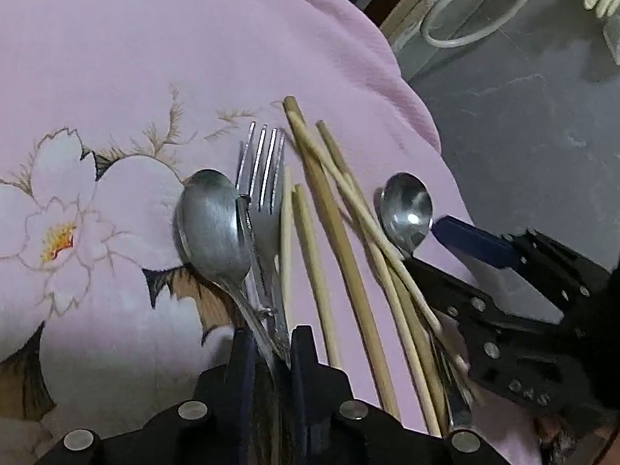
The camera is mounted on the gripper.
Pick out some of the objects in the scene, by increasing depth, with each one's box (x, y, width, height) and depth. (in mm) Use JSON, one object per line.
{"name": "wooden chopstick", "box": [316, 120, 126, 316], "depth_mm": 163}
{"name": "wooden chopstick", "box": [390, 270, 60, 167], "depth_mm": 167}
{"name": "wooden chopstick", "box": [292, 184, 51, 186], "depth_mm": 169}
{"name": "wooden chopstick", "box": [280, 164, 14, 161], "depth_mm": 173}
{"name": "wooden chopstick", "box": [283, 97, 117, 323], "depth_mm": 199}
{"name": "wooden chopstick", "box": [284, 98, 183, 277], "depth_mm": 202}

